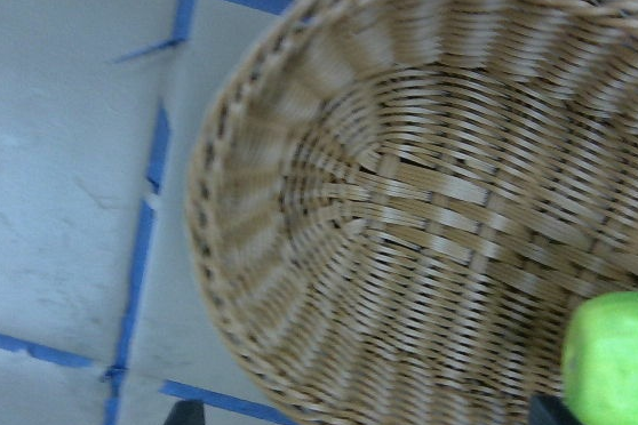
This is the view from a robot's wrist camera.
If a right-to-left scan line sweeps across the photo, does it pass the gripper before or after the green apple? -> after
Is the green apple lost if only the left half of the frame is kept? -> yes
